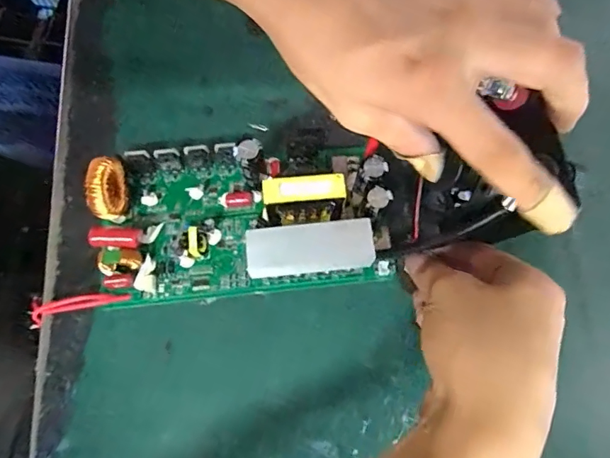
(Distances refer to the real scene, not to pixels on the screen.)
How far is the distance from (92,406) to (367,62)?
25.1cm

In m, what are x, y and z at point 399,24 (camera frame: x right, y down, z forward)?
(0.037, -0.080, 0.176)

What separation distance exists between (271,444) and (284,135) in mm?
207

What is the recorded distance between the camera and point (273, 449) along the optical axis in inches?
10.46

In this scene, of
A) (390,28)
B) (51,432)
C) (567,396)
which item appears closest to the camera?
(390,28)

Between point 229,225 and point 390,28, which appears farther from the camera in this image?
point 229,225

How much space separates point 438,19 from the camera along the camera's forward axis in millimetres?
177

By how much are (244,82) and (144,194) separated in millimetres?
114

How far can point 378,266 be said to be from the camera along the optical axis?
291 millimetres

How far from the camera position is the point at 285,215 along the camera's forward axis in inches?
10.23

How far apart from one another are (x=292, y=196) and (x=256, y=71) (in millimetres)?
136

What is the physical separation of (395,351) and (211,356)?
116 mm

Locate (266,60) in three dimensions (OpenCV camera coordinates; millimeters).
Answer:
(-30, -128, 342)

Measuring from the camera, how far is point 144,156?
29.5 cm

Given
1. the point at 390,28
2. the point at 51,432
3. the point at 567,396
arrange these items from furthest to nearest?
the point at 567,396
the point at 51,432
the point at 390,28

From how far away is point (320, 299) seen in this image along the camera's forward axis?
29.5 centimetres

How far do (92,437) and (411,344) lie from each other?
201mm

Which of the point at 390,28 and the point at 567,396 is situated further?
the point at 567,396

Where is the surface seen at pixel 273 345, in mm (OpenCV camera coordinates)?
(-20, 75, 287)

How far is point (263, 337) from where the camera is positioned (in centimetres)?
28.8

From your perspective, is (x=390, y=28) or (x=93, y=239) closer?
(x=390, y=28)

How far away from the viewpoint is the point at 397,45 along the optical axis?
0.176 metres

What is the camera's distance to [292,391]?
27.8cm
